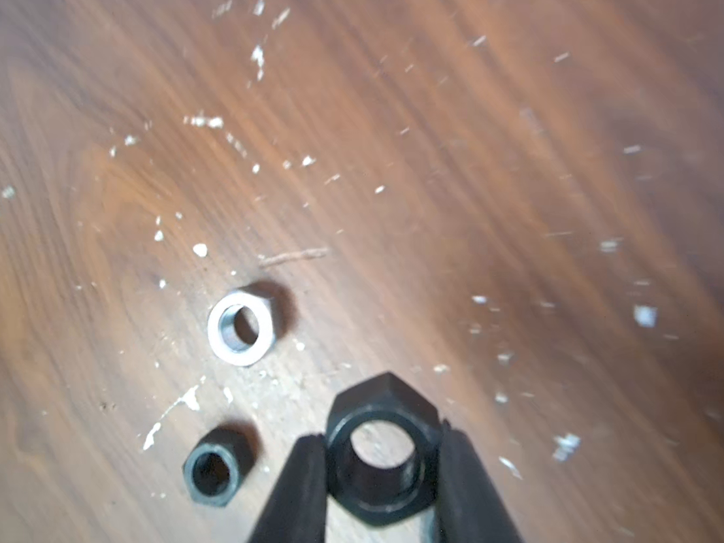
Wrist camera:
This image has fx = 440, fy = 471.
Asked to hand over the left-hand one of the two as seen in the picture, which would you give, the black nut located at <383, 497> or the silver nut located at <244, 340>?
the silver nut
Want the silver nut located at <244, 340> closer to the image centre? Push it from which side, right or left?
left
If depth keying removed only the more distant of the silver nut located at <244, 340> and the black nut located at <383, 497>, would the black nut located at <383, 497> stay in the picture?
yes
